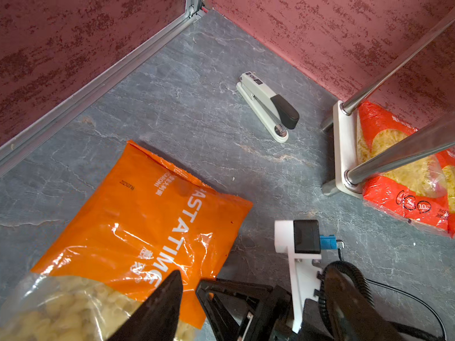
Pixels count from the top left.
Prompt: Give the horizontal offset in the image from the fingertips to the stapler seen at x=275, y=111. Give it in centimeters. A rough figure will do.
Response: 5 right

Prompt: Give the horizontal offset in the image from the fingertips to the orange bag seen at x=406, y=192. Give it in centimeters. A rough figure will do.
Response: 24 right

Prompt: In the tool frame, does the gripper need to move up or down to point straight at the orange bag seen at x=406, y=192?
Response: down

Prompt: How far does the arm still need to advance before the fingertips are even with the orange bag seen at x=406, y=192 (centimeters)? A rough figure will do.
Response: 19

